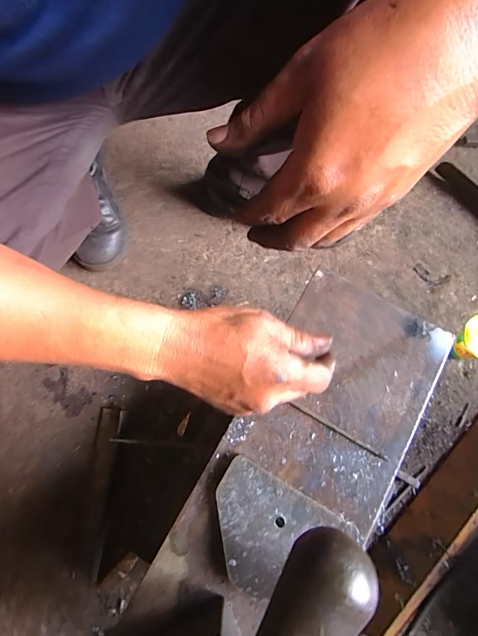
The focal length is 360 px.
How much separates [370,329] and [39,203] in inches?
15.16

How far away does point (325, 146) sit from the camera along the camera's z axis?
159 mm

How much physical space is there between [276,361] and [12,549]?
562mm

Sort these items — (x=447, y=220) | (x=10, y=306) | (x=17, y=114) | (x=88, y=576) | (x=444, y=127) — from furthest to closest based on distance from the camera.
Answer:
(x=447, y=220)
(x=88, y=576)
(x=17, y=114)
(x=10, y=306)
(x=444, y=127)

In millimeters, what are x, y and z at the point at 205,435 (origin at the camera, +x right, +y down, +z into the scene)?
(-49, 171, 517)

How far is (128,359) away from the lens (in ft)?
0.84

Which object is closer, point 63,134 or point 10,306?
point 10,306

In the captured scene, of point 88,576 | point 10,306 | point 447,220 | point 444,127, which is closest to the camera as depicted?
point 444,127

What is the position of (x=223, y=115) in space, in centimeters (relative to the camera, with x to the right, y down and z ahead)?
(-3.1, -41.2, 72.6)

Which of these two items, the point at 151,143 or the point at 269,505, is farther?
the point at 151,143

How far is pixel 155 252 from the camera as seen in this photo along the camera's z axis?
0.66 metres

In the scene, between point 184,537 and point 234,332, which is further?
point 184,537

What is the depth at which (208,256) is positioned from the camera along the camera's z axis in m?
0.65

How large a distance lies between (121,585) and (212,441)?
25.2 cm

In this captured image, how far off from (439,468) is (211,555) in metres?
0.39

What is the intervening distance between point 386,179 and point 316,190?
0.03 metres

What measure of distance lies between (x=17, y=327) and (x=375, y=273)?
1.863ft

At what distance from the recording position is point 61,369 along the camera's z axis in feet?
1.95

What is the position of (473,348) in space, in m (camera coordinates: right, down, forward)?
(0.343, 0.045, 0.521)

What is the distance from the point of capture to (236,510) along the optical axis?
1.170 feet

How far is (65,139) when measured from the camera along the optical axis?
0.38 m

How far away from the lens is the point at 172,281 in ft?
2.11

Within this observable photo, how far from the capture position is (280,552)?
349 mm
